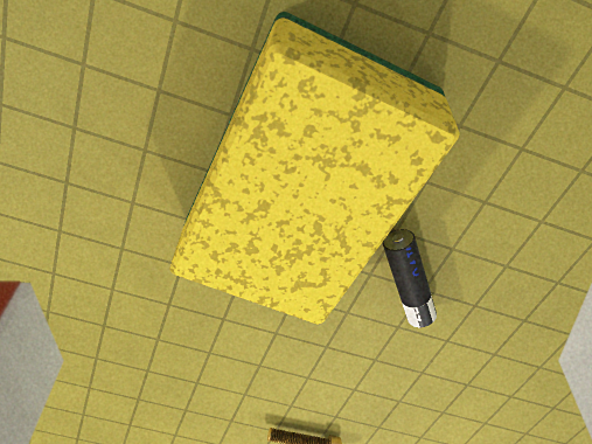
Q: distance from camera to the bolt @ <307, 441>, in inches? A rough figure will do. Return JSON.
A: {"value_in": 13}
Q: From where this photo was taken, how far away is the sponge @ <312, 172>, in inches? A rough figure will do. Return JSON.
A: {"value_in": 7}
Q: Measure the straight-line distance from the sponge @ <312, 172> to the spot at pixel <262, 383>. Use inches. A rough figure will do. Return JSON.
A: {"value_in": 7}
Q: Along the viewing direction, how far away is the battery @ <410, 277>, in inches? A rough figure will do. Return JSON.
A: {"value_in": 10}
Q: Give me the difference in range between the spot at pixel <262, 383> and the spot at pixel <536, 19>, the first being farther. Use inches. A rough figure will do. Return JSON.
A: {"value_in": 5}
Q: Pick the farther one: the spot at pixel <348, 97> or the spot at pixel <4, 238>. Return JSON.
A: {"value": "spot at pixel <4, 238>"}
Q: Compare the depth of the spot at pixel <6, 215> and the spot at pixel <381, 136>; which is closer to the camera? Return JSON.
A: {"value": "spot at pixel <381, 136>"}
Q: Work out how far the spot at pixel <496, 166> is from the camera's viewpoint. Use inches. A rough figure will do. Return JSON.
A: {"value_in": 9}
